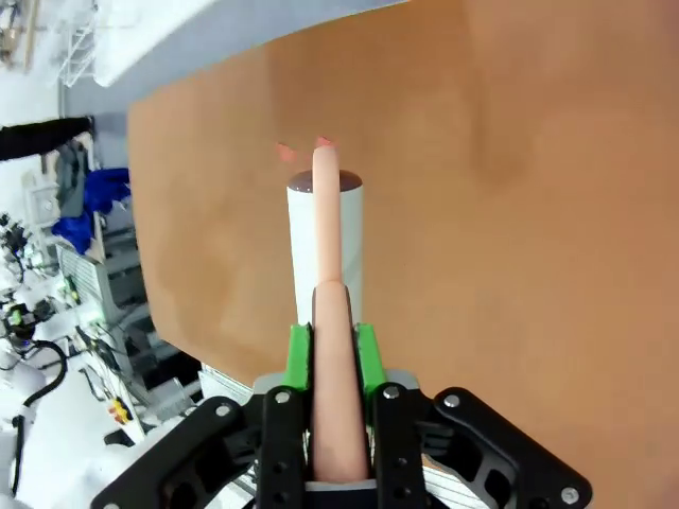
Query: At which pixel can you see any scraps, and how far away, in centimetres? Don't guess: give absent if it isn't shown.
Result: column 288, row 154, 48.4 centimetres
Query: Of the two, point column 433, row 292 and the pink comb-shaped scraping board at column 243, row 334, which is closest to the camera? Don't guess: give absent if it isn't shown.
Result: absent
